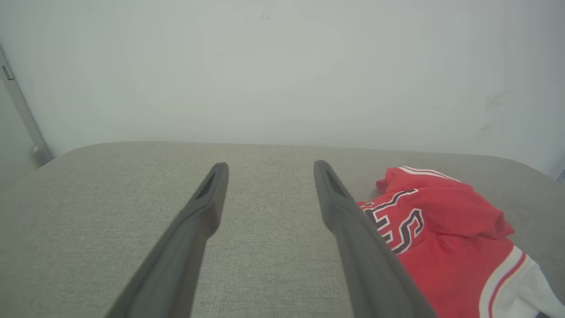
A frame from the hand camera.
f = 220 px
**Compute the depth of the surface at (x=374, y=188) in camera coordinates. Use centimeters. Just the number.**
34.8

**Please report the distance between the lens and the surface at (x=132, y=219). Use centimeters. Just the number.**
26.1

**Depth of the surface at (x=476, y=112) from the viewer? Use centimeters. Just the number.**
66.1

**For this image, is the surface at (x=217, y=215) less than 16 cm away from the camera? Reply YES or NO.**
YES

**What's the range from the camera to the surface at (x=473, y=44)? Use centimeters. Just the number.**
56.4

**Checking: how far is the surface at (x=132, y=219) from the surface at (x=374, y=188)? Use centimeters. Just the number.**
34.7

